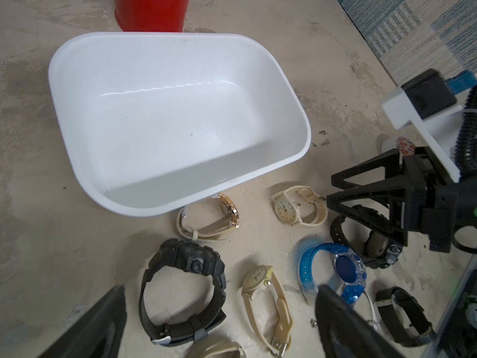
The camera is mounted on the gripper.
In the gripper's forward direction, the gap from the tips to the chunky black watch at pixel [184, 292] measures 7.0 centimetres.
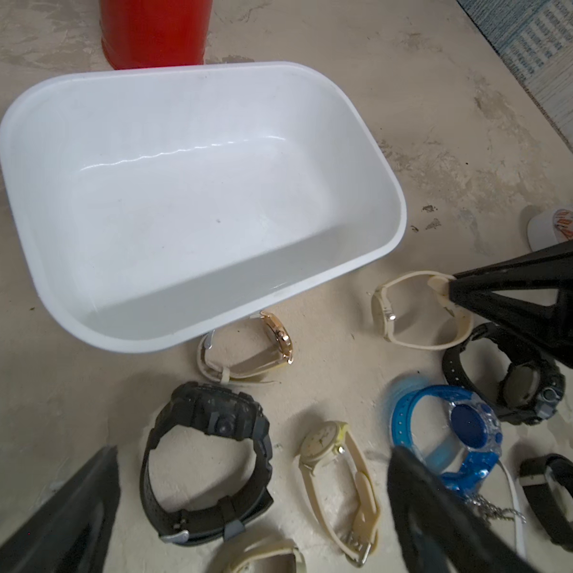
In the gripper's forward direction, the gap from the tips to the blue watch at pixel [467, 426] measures 10.4 centimetres.
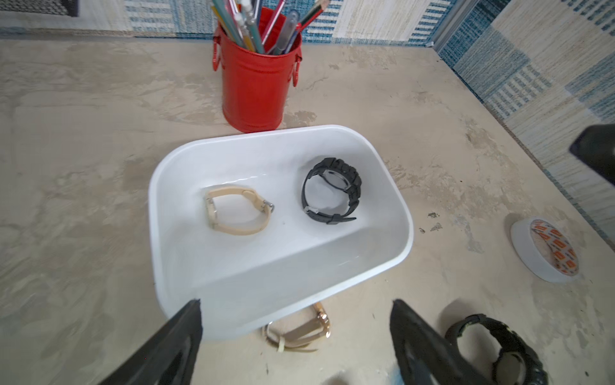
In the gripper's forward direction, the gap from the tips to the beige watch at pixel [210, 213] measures 13.1 centimetres.
